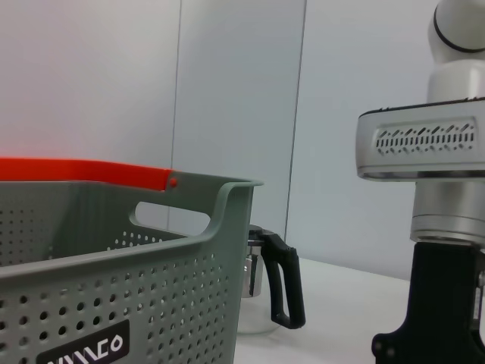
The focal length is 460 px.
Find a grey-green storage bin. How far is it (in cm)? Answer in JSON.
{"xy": [101, 288], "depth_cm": 25.4}
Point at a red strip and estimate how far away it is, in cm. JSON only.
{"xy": [14, 168], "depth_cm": 46.2}
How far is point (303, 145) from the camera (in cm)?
96.6
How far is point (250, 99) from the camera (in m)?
0.816
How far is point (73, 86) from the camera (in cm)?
52.1
